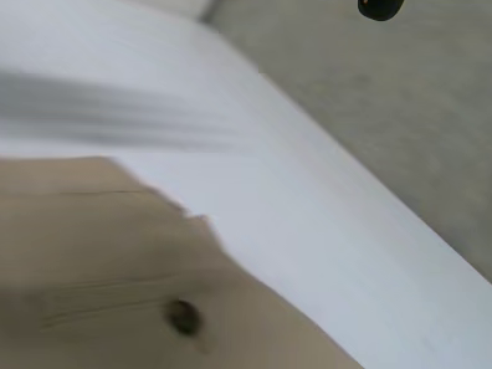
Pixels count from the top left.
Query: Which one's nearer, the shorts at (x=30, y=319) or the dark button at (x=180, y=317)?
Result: The shorts.
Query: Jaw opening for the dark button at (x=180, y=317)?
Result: 2.6cm.
